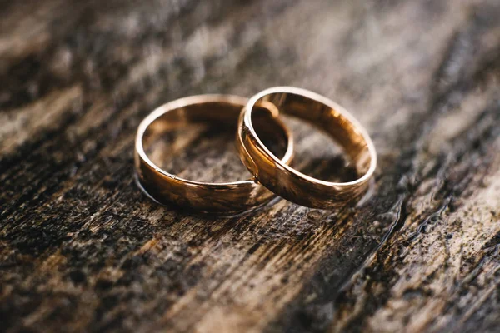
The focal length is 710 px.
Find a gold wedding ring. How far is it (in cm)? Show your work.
Position in the image: (205, 190)
Opposite edges: (135, 166), (292, 140)
Size in the image = √((292 − 135)² + (166 − 140)²) = 159 px
Physical size ≈ 2.1 cm
Depth = focal length × physical size / size in the image = 710 × 2.1 / 159 = 9.4 cm
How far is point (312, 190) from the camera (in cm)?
8.9
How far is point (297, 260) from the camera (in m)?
0.086
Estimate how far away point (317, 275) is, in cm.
8.5
